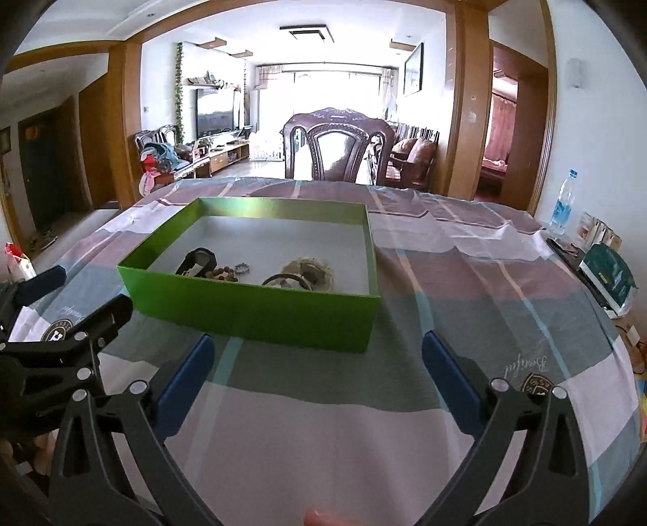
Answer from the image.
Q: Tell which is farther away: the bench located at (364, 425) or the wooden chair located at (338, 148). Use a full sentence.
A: Looking at the bench located at (364, 425) and the wooden chair located at (338, 148), the one further back is the wooden chair.
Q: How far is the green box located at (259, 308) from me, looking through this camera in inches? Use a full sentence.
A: The camera sees the green box located at (259, 308) at a depth of 8.2 inches.
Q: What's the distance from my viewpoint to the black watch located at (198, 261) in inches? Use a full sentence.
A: The black watch located at (198, 261) appears at a camera distance of 12.7 inches.
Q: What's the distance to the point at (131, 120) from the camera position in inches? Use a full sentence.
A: From where the picture was taken, the point at (131, 120) is about 80.9 inches away.
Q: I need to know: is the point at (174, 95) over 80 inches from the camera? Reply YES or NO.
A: YES
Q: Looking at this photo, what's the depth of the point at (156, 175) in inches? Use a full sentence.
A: Judging by eye, the point at (156, 175) is 95.4 inches from the camera.
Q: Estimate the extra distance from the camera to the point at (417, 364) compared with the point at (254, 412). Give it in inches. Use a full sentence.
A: The distance from the camera to the point at (417, 364) exceeds that to the point at (254, 412) by 1.7 inches.
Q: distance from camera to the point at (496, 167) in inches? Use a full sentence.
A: The estimated depth of the point at (496, 167) from the camera is 136.1 inches.
